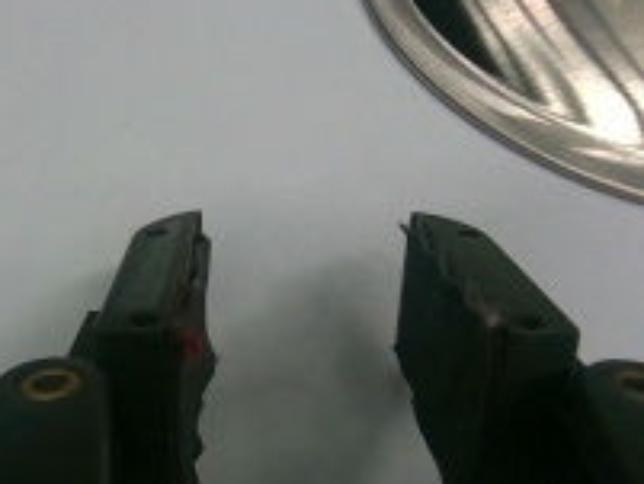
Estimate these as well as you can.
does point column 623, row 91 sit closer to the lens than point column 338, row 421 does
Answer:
nope
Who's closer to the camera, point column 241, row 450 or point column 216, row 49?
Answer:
point column 241, row 450
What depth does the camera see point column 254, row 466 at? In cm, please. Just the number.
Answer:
10.4
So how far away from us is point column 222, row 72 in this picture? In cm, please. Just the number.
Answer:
14.7
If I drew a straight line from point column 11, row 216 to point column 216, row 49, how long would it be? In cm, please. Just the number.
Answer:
5.7
